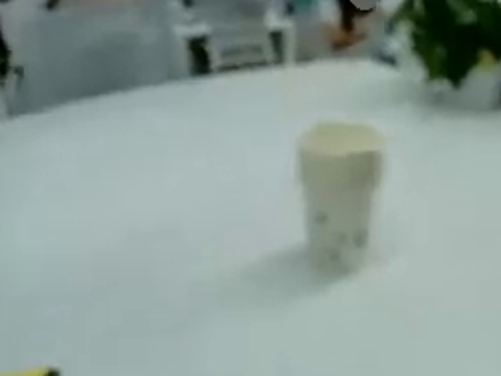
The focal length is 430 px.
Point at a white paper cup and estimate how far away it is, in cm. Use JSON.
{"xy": [341, 157], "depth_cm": 31.1}
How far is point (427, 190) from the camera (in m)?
0.508
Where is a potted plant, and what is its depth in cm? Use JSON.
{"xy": [471, 43], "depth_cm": 75.6}
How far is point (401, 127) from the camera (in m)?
0.734
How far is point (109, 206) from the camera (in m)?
0.478
